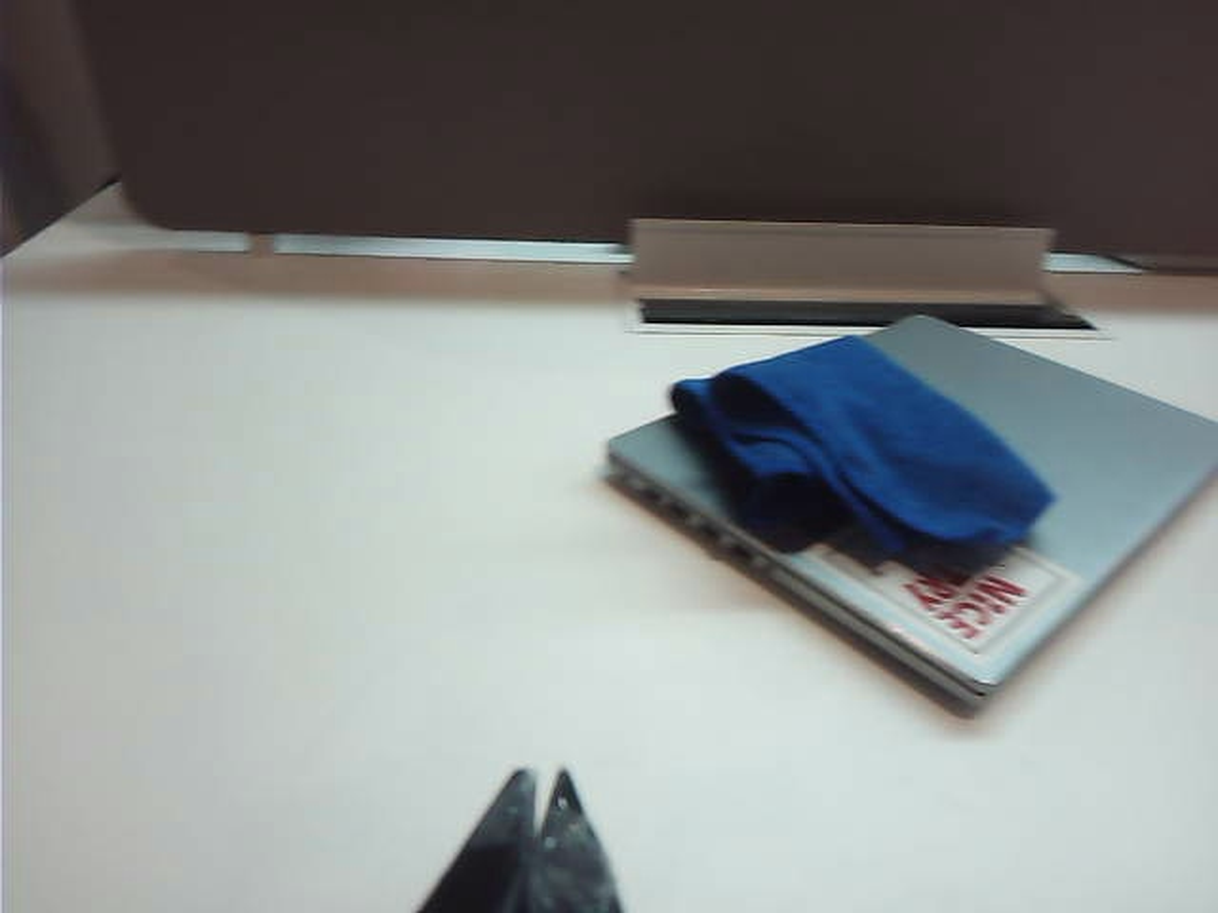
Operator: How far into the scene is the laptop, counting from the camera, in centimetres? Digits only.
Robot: 48
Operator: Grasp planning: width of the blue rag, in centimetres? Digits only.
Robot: 15
